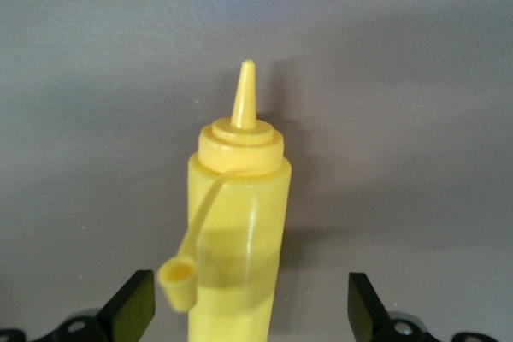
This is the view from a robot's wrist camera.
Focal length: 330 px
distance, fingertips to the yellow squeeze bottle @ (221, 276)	0.02 m
